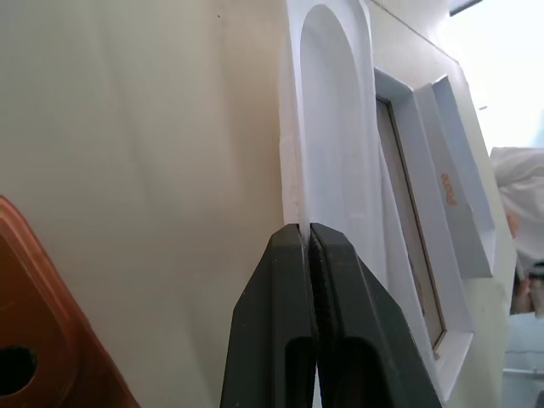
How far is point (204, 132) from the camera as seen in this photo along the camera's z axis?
0.12 metres

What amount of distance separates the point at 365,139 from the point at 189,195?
91 millimetres

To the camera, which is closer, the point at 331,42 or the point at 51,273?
the point at 51,273

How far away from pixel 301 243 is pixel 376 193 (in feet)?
0.31

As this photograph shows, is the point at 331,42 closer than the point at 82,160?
No

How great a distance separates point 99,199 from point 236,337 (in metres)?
0.06

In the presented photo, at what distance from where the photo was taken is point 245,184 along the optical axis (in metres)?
0.13

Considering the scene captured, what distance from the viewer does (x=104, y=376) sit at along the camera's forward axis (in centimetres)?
7.9

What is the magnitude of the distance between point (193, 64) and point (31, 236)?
0.08m

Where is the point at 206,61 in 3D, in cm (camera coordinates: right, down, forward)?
(-2.6, -5.8, 13.4)

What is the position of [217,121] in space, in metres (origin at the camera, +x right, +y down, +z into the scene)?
(-0.021, -0.033, 0.131)

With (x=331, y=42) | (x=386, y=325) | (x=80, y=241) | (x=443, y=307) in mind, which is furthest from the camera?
(x=443, y=307)

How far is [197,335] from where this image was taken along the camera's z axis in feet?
0.34

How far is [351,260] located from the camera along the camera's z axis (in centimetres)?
7.4

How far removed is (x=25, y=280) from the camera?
7.1cm

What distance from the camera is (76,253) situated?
0.09 meters

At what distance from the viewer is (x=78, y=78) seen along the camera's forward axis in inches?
3.74

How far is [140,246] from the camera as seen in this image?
99 mm

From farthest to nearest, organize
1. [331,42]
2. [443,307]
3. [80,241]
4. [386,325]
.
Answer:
1. [443,307]
2. [331,42]
3. [80,241]
4. [386,325]

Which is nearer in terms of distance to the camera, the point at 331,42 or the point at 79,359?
the point at 79,359

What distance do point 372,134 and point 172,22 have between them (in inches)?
3.94

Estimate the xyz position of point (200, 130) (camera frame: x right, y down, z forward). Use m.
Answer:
(-0.026, -0.028, 0.124)

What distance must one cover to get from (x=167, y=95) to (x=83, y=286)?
0.07 meters
